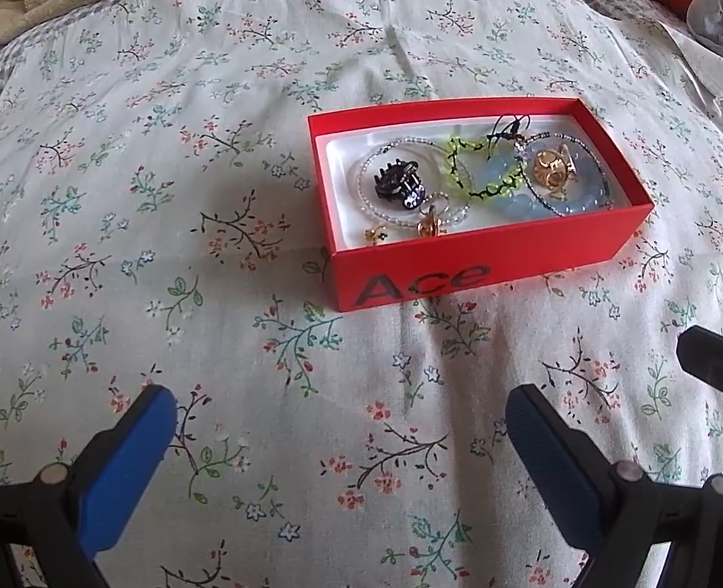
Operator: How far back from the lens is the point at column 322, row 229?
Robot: 23.1 cm
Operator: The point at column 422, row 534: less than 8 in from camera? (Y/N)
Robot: Y
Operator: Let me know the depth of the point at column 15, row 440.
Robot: 15.2 cm
